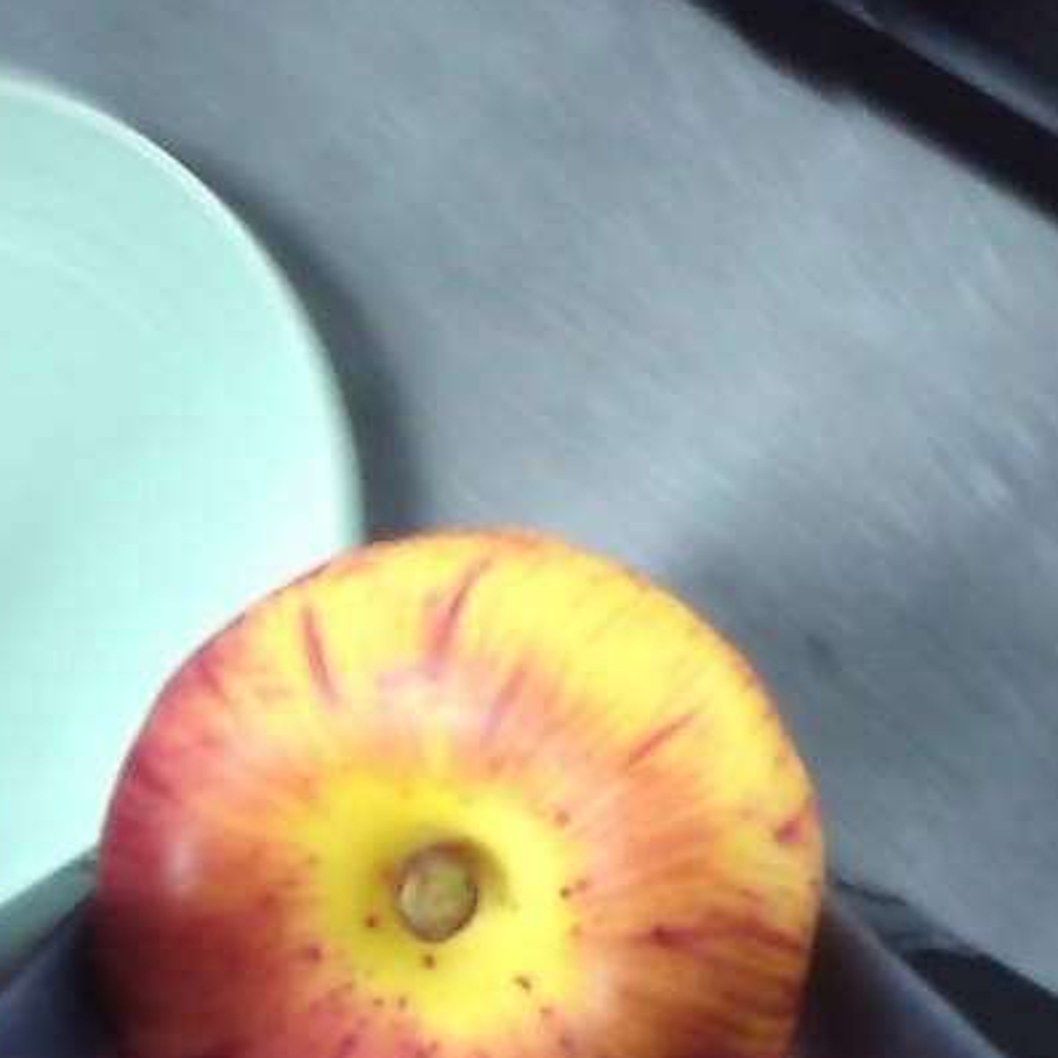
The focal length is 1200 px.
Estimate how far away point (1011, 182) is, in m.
0.255
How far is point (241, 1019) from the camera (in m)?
0.102
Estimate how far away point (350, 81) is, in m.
0.271
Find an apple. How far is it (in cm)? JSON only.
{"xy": [465, 843], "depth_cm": 10.3}
